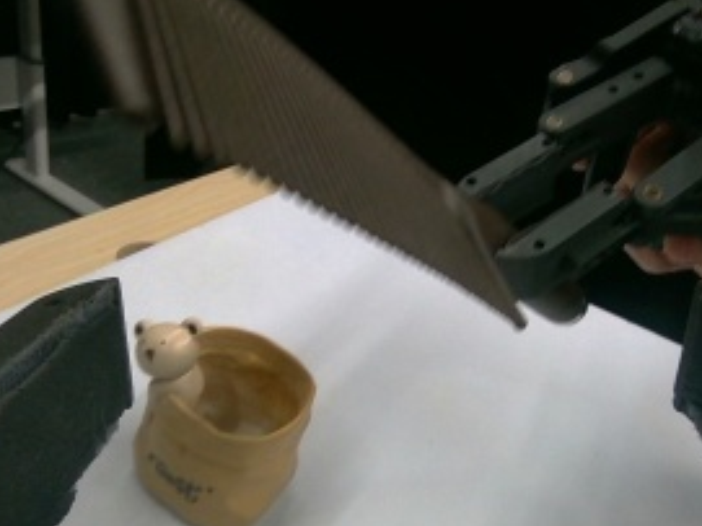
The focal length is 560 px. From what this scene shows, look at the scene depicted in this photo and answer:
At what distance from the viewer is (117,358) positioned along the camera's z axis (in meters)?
0.085

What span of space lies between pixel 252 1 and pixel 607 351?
51.31 inches

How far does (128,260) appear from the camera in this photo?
450 mm

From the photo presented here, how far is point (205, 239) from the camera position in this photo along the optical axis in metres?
0.501

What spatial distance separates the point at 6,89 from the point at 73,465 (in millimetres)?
1862

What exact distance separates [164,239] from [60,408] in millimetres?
473

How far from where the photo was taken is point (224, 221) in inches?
20.95

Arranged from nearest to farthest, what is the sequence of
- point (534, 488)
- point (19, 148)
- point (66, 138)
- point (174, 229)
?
point (534, 488) → point (174, 229) → point (19, 148) → point (66, 138)

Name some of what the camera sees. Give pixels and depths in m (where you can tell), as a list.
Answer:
- comb [322,146]
- cup [218,449]: 0.245 m

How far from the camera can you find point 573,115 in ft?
0.588

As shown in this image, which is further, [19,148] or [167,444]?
[19,148]

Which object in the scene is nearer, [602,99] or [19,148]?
[602,99]

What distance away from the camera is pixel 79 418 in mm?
74

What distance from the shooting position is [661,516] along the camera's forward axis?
1.177 ft

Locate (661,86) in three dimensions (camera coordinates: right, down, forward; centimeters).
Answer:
(10.4, -5.9, 18.6)

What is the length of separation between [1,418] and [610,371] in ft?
1.622

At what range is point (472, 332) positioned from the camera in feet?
1.561

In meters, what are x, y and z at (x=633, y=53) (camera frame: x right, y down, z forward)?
(0.097, -0.072, 0.191)
